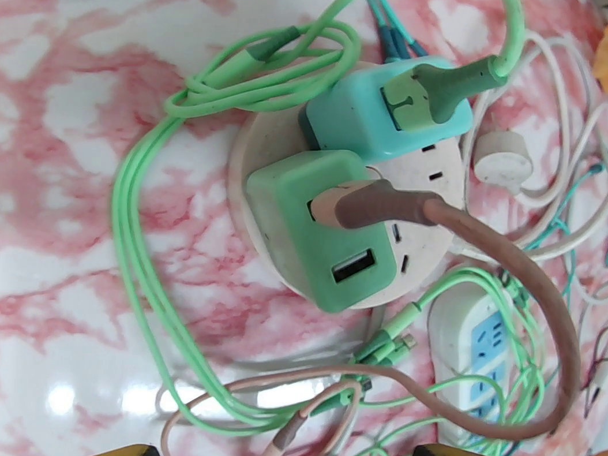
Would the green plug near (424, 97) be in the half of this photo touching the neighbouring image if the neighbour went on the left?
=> no
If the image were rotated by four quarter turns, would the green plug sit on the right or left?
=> right
